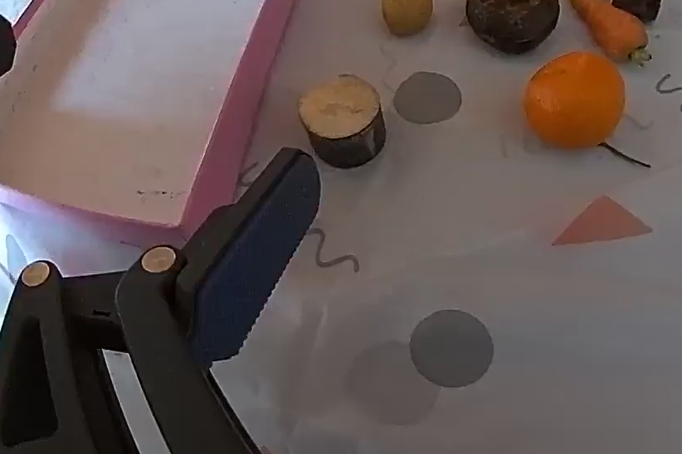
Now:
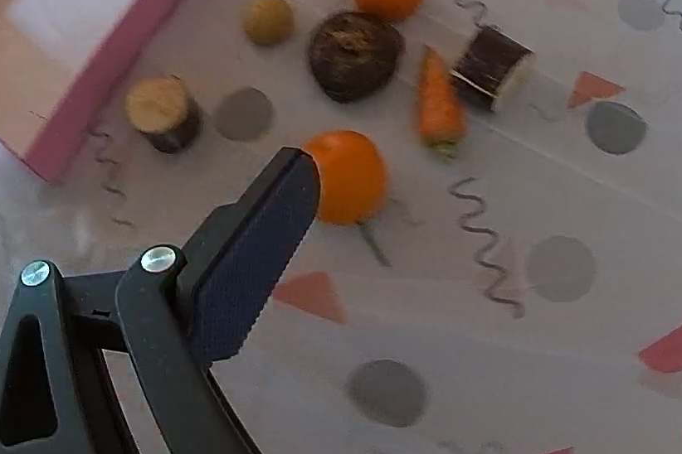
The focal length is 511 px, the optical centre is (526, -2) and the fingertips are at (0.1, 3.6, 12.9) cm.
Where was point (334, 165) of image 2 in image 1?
[578, 85]
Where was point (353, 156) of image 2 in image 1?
[592, 71]
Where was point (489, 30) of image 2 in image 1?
out of view
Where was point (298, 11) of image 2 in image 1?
out of view
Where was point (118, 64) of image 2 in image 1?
[254, 95]
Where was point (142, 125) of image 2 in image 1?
[333, 132]
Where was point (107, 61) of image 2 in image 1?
[246, 92]
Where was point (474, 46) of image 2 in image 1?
out of view
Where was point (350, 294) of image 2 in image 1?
[636, 203]
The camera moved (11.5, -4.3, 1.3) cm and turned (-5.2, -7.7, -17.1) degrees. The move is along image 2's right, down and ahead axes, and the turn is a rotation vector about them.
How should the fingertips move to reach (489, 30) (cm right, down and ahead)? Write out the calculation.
Same point in image 1: out of view, so can't triangulate
Estimated depth ≈ 24.2 cm
Right of the camera = (x − centre x) × depth ÷ focal length = (489 − 526) × 24.2 ÷ 511 = -1.8 cm
Down from the camera = (y − centre y) × depth ÷ focal length = (30 − (-2)) × 24.2 ÷ 511 = 1.5 cm
From the fingertips = (right, down, depth) − fingertips = (-1.8, 1.5, 24.2) − (0.1, 3.6, 12.9) = (-1.9, -2.1, 11.3) cm
Between the fingers? no
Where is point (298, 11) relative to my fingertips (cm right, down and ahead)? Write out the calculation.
Same point in image 1: out of view, so can't triangulate
Estimated depth ≈ 26.4 cm
Right of the camera ≈ -12.7 cm
Down from the camera ≈ 0.7 cm
From the fingertips = (right, down, depth) − fingertips = (-12.7, 0.7, 26.4) − (0.1, 3.6, 12.9) = (-12.8, -2.9, 13.5) cm
Between the fingers? no
